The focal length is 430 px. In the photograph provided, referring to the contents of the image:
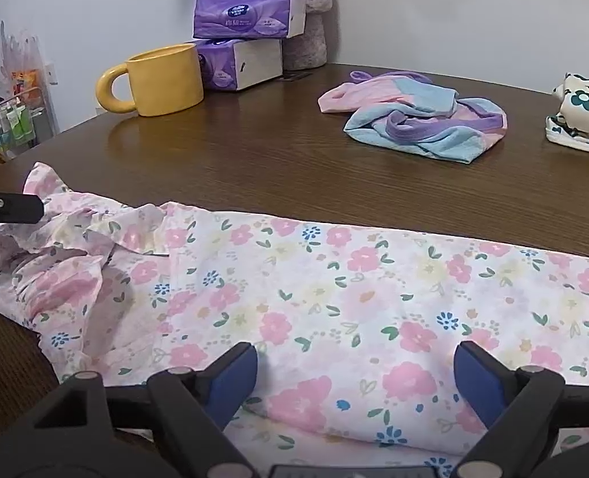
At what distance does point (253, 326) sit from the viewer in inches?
7.14

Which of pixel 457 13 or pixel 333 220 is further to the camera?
pixel 457 13

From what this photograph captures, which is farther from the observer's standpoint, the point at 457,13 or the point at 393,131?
the point at 457,13

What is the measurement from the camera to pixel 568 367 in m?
0.139

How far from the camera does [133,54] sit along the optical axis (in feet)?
3.504

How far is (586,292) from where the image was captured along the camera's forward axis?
0.162 meters

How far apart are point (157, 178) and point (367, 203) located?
0.603 ft

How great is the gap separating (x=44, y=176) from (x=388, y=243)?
0.256 m

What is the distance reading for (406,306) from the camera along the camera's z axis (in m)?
0.182

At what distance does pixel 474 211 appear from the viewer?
261mm

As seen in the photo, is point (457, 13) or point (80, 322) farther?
point (457, 13)

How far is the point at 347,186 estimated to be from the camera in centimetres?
30.5

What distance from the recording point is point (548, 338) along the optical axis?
5.94 inches

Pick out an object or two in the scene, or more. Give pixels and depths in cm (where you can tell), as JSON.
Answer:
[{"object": "crumpled pink-and-blue garment", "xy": [414, 116]}, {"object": "brown table", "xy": [254, 161], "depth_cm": 35.8}, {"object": "yellow mug", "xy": [156, 85], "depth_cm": 49.6}, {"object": "pink floral garment", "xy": [356, 275], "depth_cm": 20.3}]

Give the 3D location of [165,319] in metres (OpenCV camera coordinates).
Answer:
(-0.062, 0.038, 0.196)

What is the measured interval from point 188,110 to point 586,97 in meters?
0.462

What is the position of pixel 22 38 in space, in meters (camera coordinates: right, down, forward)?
(-1.269, -0.894, 1.492)

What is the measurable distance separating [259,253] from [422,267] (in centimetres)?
8.4
